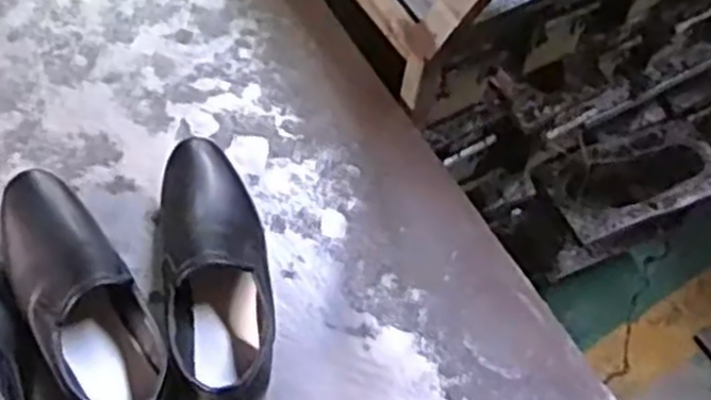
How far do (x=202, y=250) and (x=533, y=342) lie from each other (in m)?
0.341

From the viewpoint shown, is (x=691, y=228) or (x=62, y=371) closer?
(x=62, y=371)

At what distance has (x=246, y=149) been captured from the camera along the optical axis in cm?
89.6

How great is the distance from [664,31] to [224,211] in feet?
2.796

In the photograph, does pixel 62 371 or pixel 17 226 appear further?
pixel 17 226

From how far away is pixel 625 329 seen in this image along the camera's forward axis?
64.52 inches

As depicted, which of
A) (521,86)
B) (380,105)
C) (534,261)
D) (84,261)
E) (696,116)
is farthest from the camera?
(696,116)

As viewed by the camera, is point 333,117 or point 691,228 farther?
point 691,228

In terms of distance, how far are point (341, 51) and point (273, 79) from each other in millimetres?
93

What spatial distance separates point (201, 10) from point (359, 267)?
392 mm

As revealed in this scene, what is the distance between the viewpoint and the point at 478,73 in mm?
1052

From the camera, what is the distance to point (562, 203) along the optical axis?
4.742 ft

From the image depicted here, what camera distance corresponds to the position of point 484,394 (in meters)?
0.776

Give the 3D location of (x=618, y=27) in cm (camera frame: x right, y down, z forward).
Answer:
(38.7, -25.4, 120.7)

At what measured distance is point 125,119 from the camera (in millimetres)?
897

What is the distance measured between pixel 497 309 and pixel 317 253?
7.56 inches

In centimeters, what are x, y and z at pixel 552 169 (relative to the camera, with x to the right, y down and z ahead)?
(35.1, -5.4, 145.4)

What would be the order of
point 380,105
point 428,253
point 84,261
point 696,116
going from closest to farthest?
point 84,261 < point 428,253 < point 380,105 < point 696,116

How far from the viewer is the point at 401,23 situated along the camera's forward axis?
0.914 m

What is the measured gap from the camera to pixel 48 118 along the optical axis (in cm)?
89.0

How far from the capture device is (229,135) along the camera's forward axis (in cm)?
90.5

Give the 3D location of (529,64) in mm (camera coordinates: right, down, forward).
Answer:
(242, -189, 1139)

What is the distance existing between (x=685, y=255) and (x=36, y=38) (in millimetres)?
1376
